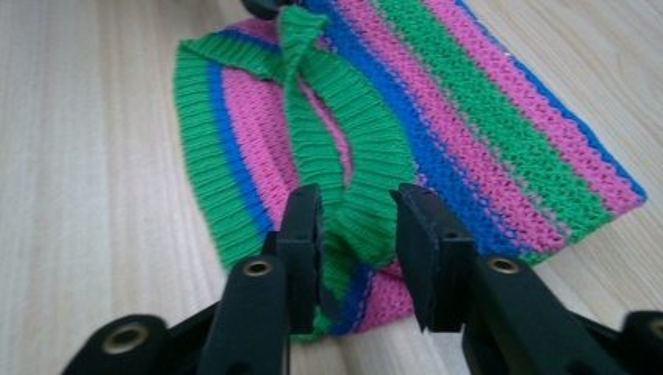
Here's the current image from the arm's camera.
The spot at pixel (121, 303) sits 11.9 centimeters from the camera.
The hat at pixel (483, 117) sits 12.5 centimeters from the camera.
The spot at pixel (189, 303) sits 12.0 centimeters from the camera.
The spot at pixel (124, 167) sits 14.4 centimeters from the camera.
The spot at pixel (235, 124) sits 15.5 centimeters from the camera.
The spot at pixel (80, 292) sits 12.0 centimeters from the camera.
